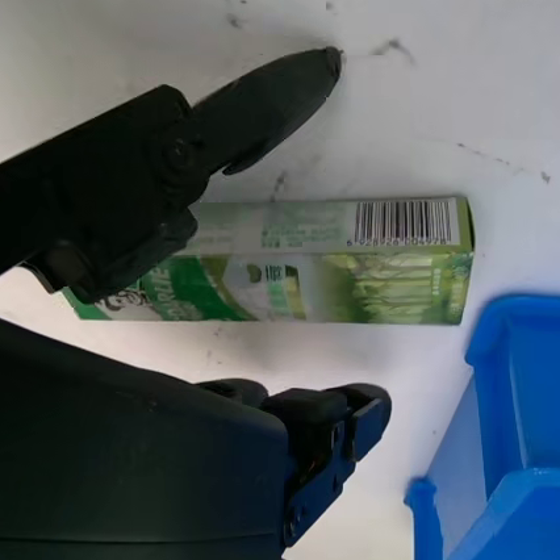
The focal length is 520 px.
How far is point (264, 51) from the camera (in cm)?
14.8
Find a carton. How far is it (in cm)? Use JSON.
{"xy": [347, 275], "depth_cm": 16.6}
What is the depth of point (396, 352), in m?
0.242
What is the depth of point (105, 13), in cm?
14.8
